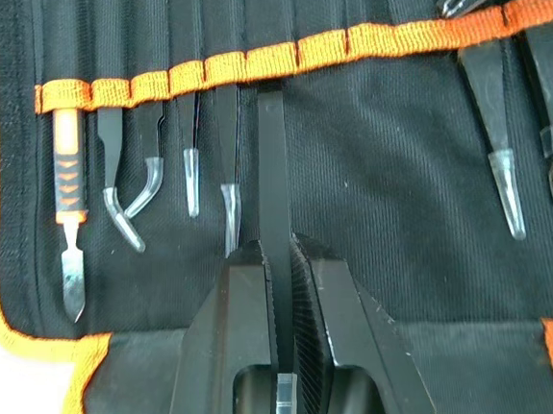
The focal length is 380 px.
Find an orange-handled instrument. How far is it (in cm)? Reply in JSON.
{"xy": [68, 134], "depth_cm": 14.0}
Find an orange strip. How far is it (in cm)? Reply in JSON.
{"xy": [365, 39], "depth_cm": 12.1}
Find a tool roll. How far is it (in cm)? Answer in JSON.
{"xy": [163, 123], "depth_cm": 14.2}
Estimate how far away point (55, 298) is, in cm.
14.1
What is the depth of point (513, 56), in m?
0.113
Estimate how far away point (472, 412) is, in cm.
11.1
